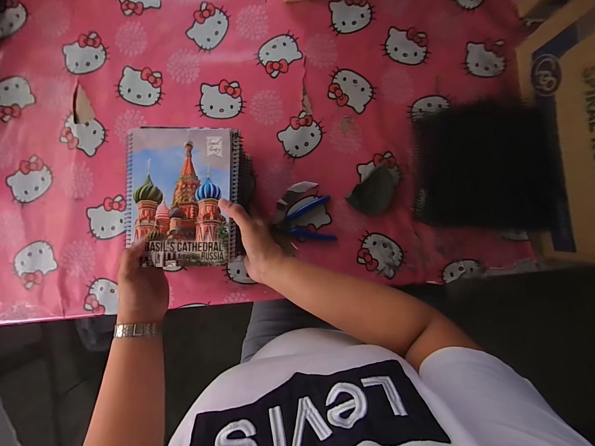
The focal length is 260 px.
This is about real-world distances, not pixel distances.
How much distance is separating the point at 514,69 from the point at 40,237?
0.934m

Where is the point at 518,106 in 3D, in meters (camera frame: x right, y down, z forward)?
(0.392, -0.206, 0.459)

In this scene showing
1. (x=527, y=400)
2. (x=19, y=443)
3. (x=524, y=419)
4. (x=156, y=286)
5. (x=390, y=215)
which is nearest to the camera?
(x=524, y=419)

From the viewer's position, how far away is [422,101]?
1.611 feet

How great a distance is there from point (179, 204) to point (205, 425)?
26.7 centimetres

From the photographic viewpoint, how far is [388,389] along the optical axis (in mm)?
226

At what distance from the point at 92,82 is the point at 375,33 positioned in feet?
1.788

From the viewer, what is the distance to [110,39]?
493mm

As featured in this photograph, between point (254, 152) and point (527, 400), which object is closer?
point (527, 400)

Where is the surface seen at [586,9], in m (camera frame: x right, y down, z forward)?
(0.424, -0.313, 0.380)

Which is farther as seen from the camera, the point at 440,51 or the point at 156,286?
the point at 440,51

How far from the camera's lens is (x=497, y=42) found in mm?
489

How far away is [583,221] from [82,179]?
2.930ft

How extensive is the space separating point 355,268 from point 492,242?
260 millimetres

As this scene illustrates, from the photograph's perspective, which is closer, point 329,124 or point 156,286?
point 156,286

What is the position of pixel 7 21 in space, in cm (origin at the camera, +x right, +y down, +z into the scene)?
(-54.9, -38.1, 48.9)

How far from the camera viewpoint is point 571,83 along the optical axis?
1.327 ft

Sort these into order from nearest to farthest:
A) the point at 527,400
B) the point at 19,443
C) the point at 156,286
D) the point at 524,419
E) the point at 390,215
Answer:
the point at 524,419 → the point at 527,400 → the point at 156,286 → the point at 390,215 → the point at 19,443

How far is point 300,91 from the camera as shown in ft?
1.614

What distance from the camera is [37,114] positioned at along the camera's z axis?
19.28 inches

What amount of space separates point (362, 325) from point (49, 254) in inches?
22.49

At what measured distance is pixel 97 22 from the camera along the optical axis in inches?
19.33

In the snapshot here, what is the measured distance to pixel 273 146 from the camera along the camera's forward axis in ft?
1.608
